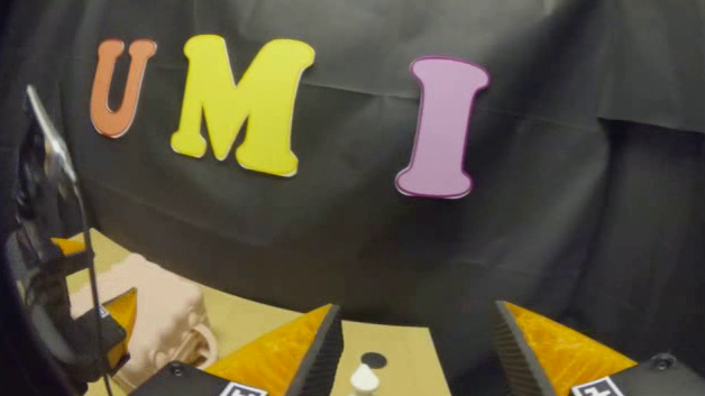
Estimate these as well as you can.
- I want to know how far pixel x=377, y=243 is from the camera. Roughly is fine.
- Pixel x=377, y=243 is at a depth of 770 mm.
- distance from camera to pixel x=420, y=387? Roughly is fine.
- Pixel x=420, y=387 sits 632 mm from the camera.
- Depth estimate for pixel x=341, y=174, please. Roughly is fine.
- Relative to the camera, pixel x=341, y=174 sits at a depth of 731 mm.
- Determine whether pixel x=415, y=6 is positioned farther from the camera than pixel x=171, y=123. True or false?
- False
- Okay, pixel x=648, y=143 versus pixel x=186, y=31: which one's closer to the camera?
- Between pixel x=648, y=143 and pixel x=186, y=31, the one more in the foreground is pixel x=648, y=143.
